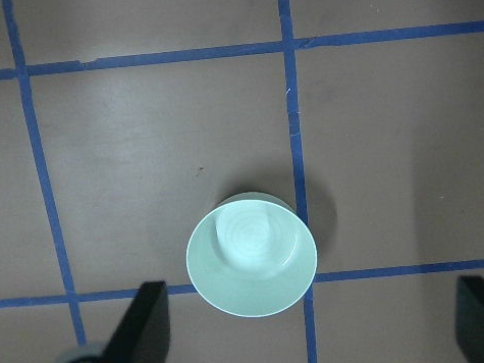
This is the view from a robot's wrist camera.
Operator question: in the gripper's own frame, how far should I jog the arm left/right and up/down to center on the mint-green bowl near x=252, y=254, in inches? The gripper should go 1.4 inches to the left and 4.5 inches down.
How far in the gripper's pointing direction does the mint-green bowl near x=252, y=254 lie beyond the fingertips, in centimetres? Looks like 30.6 centimetres.
